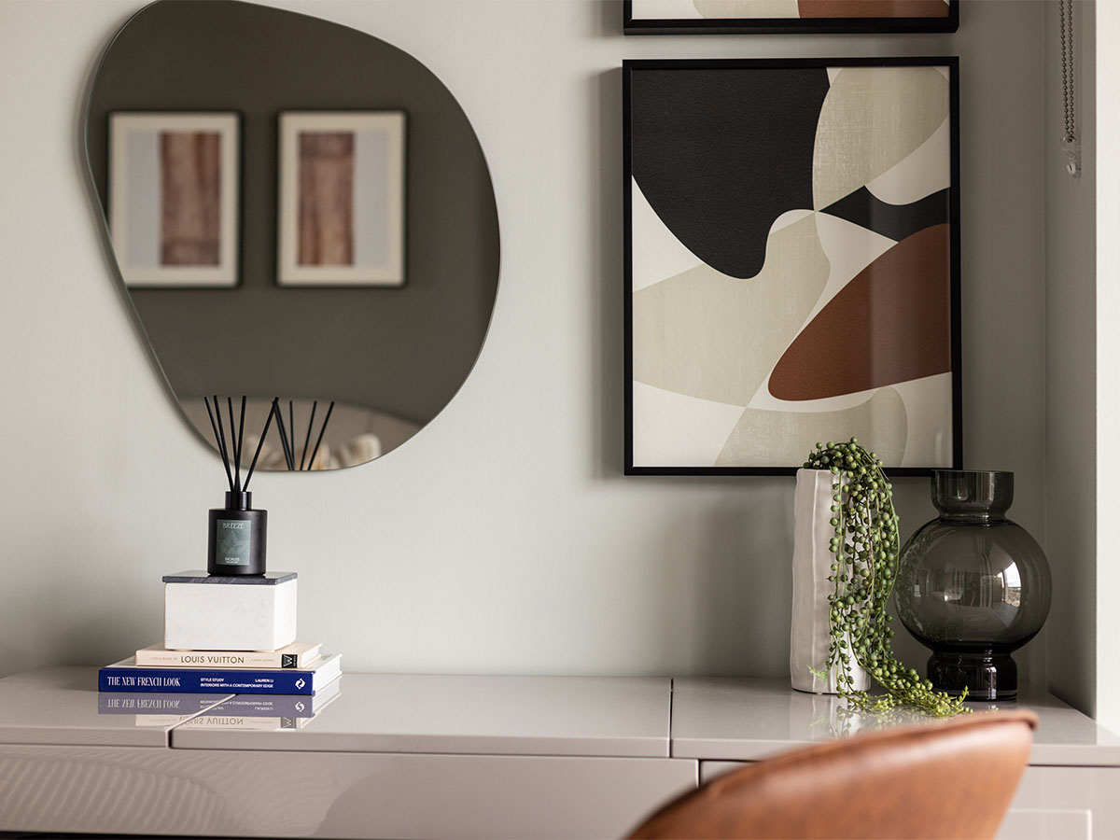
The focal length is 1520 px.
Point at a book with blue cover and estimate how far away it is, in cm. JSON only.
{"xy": [220, 678], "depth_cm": 160.7}
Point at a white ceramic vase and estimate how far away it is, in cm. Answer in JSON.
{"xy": [814, 586], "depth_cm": 165.0}
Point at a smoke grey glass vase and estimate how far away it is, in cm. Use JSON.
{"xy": [973, 586], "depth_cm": 160.2}
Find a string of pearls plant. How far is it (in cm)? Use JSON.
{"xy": [868, 586], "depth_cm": 162.1}
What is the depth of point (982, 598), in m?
1.60
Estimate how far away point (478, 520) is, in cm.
178.9
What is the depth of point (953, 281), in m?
1.74
